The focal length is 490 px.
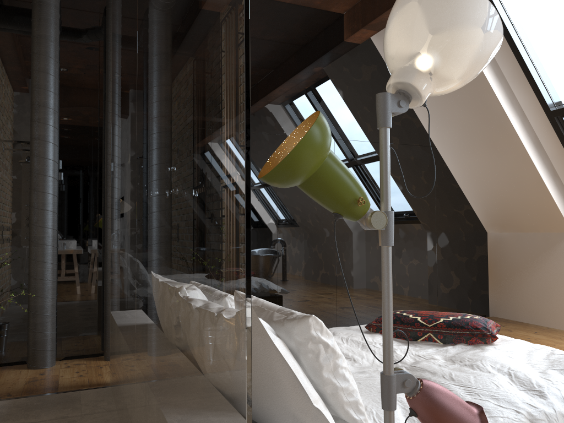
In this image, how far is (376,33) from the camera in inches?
207

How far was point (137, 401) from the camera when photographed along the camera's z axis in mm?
1989

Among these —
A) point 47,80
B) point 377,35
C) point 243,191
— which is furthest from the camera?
point 377,35

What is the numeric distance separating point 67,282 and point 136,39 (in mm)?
2612

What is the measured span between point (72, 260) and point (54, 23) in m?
1.91

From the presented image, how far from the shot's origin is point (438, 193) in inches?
223

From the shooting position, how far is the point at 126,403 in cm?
236

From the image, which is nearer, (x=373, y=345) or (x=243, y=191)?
(x=243, y=191)

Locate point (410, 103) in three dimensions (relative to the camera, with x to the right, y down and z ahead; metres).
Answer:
(0.29, -0.24, 1.09)

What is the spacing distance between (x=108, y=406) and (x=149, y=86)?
2.06m

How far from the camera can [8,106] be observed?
3943mm

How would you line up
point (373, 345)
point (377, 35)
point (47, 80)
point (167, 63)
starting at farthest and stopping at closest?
point (377, 35) > point (47, 80) > point (373, 345) > point (167, 63)

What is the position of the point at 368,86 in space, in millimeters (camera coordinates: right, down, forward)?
(941, -1367, 5330)

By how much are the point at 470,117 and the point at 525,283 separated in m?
1.98

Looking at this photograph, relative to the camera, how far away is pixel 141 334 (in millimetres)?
1899

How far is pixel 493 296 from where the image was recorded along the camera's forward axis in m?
5.83

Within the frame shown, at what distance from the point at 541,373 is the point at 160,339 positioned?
5.71 ft

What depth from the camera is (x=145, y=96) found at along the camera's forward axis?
1848 mm

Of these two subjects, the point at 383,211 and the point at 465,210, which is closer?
the point at 383,211

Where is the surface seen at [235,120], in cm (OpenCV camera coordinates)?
(-8, -15, 84)

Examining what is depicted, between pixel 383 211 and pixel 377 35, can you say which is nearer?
pixel 383 211

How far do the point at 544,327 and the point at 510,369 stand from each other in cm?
350

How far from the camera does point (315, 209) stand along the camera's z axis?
501 centimetres
